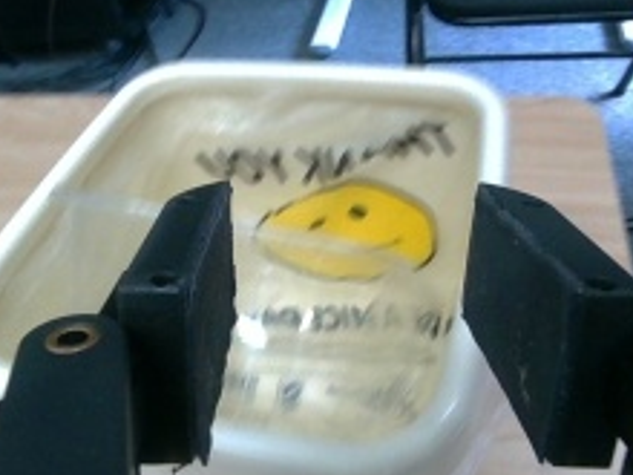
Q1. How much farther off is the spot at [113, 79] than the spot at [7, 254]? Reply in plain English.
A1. Something like 1444 millimetres.

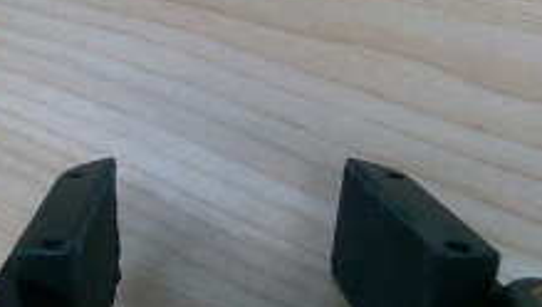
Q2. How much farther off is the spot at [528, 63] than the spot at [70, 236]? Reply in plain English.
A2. Something like 72 millimetres.

